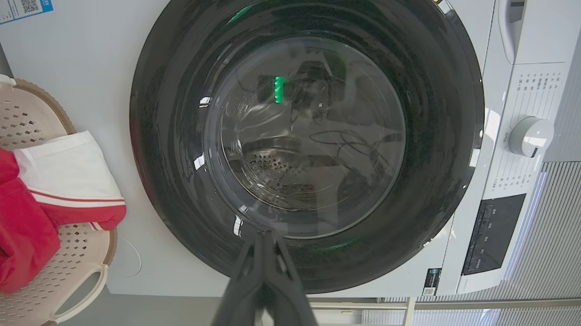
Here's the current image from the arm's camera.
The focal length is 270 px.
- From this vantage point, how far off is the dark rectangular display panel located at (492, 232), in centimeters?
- 39.4 cm
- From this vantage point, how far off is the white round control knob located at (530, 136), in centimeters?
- 32.0 cm
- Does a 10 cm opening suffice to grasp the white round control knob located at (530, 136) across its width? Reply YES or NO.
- YES
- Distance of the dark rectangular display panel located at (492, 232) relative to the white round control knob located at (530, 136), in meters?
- 0.150 m
